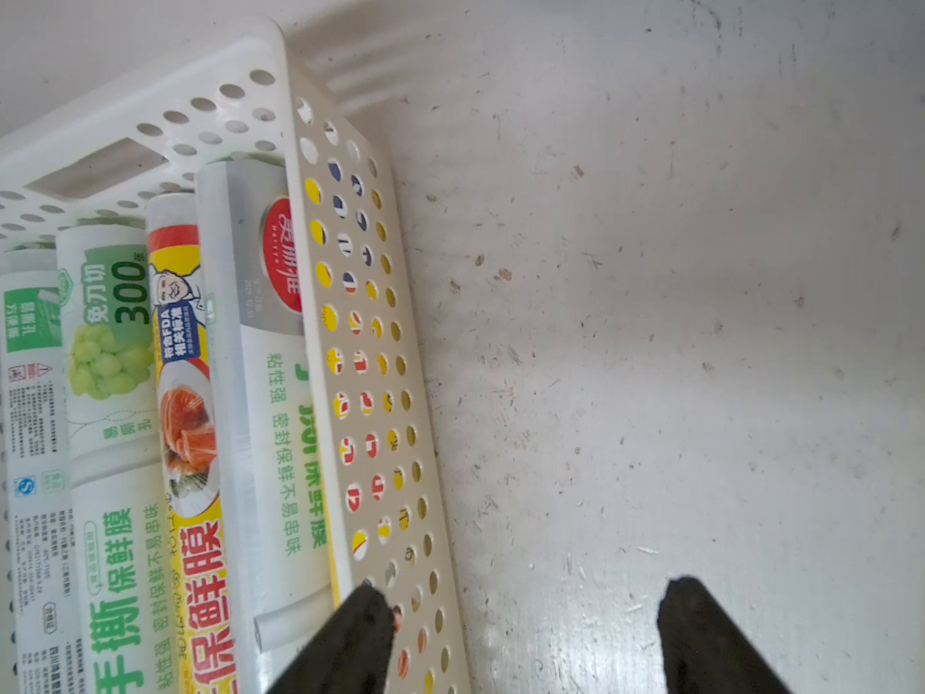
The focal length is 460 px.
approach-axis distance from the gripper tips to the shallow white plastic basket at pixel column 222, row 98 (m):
0.14
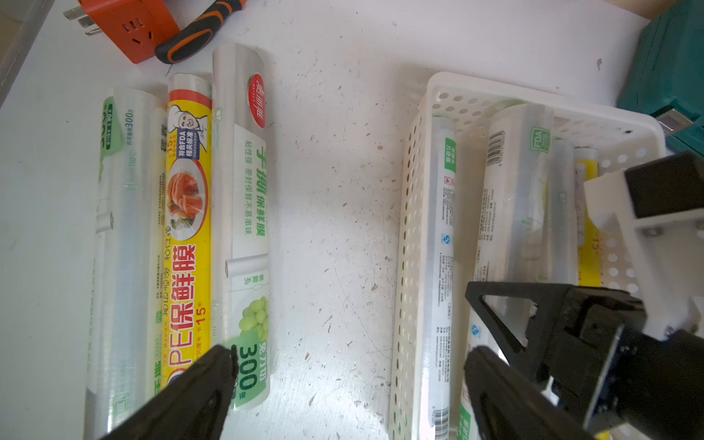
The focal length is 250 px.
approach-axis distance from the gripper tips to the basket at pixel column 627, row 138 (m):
0.21
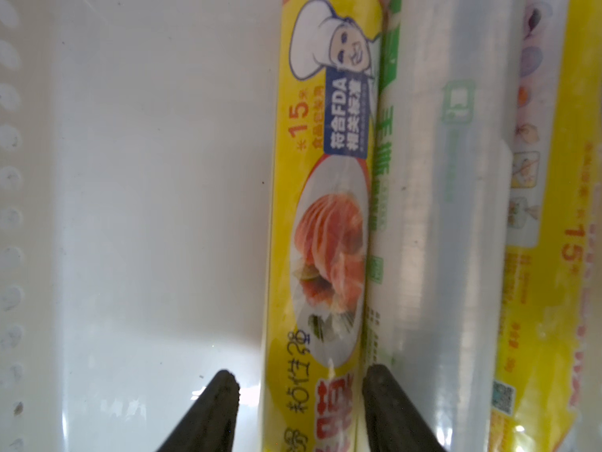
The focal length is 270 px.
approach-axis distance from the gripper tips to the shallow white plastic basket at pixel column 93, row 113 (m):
0.07
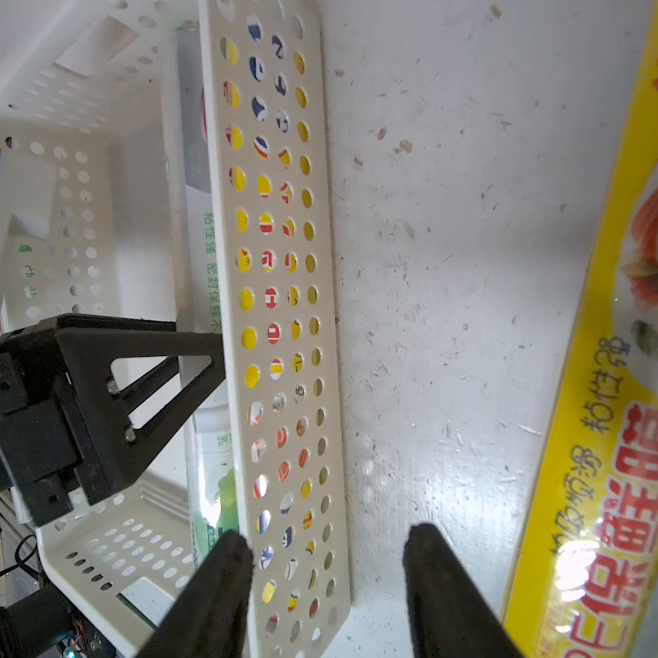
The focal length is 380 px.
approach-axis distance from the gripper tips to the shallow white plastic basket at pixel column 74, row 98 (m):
0.23
